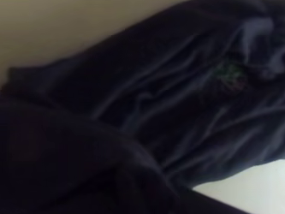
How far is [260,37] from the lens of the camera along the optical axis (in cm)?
30.3

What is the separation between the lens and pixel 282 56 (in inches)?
12.66

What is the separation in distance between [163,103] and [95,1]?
107 millimetres

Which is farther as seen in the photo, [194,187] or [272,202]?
[272,202]

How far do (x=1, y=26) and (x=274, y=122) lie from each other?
12.01 inches

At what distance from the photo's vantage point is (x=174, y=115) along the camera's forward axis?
273 millimetres

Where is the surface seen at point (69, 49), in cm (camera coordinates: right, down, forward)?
(-6.0, -4.8, 23.5)

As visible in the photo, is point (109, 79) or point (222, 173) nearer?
point (109, 79)

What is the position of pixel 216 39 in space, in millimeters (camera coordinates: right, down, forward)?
(71, -65, 273)

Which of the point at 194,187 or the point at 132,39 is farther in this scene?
the point at 194,187

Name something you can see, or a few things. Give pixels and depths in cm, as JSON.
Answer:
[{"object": "t-shirt", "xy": [200, 85], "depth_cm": 28.5}]

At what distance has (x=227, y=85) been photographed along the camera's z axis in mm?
301

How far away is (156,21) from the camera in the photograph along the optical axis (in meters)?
0.258

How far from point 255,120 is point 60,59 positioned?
0.719 ft

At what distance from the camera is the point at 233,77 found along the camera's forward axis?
0.993 feet

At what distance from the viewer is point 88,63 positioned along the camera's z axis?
22.9 centimetres

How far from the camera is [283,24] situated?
12.51 inches

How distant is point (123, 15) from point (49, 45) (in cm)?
7.2
